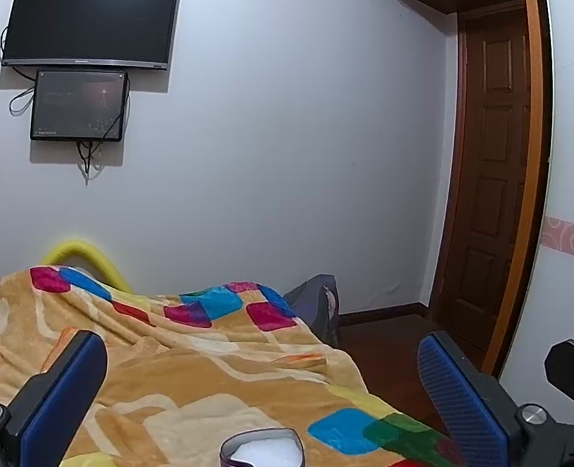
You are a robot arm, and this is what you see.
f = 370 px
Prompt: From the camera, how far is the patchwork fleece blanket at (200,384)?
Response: 0.53 m

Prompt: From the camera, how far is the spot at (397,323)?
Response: 2.25 m

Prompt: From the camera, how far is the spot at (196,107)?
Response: 1.52 m

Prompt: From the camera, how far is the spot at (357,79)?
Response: 1.84 m

